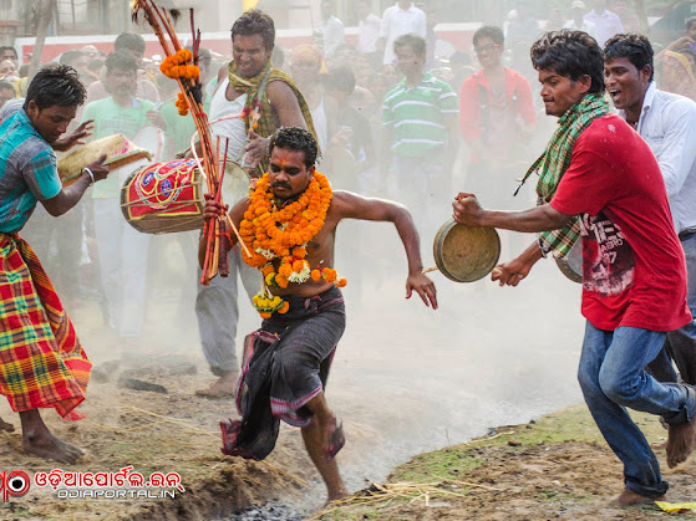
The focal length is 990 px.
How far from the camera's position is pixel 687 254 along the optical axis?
207 inches

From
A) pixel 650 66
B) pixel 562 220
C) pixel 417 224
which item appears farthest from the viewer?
pixel 417 224

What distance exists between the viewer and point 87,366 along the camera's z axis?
548 centimetres

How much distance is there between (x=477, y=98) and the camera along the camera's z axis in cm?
1113

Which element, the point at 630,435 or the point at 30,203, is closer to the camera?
the point at 630,435

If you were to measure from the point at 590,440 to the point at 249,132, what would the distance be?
8.98 feet

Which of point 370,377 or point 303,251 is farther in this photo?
point 370,377

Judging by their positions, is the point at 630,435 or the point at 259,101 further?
the point at 259,101

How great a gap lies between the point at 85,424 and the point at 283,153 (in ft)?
6.93

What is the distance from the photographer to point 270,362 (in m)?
5.01

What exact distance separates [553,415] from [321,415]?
2.25 meters

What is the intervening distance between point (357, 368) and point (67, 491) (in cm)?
359

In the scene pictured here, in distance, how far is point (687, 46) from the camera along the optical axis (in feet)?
41.7

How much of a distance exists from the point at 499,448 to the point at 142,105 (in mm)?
5181

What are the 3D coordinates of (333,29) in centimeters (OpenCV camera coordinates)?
(-20, -312, 1331)

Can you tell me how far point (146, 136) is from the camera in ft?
29.9

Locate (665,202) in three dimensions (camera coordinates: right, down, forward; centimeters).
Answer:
(139, -26, 433)

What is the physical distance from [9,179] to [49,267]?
15.9 feet

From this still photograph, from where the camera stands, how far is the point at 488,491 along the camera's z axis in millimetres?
4886

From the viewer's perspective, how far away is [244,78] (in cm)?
651

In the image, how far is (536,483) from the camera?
494 cm

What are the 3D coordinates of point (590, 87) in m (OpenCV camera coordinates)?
(1.07, -0.76, 4.35)

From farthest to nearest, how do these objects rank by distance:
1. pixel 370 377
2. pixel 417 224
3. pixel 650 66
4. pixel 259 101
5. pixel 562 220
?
pixel 417 224 > pixel 370 377 > pixel 259 101 > pixel 650 66 > pixel 562 220
